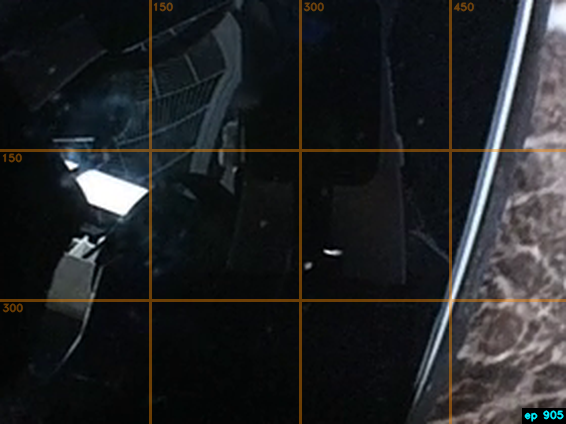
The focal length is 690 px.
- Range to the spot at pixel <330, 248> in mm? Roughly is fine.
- approx. 92 millimeters
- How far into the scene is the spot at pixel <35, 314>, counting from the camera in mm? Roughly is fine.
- approx. 96 millimeters
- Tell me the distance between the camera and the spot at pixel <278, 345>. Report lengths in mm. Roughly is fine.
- approx. 94 millimeters
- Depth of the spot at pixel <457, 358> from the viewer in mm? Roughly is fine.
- approx. 104 millimeters
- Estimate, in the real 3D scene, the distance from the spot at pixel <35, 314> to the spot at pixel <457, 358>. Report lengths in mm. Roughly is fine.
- approx. 64 millimeters
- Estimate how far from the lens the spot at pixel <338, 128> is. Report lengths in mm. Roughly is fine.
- approx. 89 millimeters
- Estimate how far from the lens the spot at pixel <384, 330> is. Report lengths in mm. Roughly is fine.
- approx. 93 millimeters
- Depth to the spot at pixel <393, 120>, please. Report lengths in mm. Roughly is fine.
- approx. 88 millimeters
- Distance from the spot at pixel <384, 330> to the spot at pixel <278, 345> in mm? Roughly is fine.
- approx. 15 millimeters
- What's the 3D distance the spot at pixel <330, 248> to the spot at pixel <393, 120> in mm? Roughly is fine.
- approx. 19 millimeters
